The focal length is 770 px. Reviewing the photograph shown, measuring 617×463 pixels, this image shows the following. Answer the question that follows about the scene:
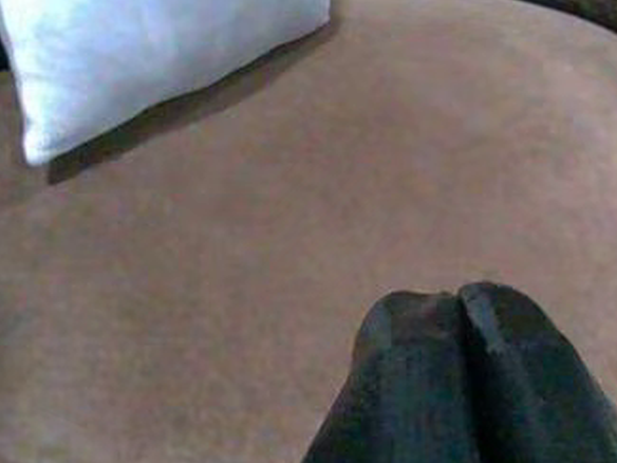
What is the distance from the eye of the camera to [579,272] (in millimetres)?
450

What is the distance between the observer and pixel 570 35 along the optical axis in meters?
0.637

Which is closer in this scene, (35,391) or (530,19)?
(35,391)

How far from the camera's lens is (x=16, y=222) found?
49.3 cm

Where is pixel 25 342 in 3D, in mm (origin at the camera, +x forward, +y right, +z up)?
(448, -156, -62)

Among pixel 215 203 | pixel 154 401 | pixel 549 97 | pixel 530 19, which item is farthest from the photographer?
pixel 530 19

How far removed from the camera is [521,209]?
1.573 ft

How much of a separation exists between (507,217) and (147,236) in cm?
22.0

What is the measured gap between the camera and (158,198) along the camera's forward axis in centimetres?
48.9

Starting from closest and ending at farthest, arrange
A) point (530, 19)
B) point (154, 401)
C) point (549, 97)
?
point (154, 401), point (549, 97), point (530, 19)

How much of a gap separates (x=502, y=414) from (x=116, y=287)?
408mm

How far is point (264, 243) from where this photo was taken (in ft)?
1.518

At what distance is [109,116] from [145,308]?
125 millimetres

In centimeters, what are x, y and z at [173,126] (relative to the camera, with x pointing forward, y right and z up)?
(52.8, -8.8, 7.0)

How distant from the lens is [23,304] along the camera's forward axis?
45.9 cm

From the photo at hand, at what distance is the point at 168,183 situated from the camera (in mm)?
496

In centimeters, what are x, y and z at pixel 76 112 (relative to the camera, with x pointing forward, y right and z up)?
(47.8, -13.6, 7.0)

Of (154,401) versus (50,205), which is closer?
(154,401)

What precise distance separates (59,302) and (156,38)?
16.5 centimetres

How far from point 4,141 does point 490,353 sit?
523 mm

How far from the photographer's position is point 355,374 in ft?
0.245

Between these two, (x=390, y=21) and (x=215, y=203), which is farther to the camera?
(x=390, y=21)

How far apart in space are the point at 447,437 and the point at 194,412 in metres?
0.369
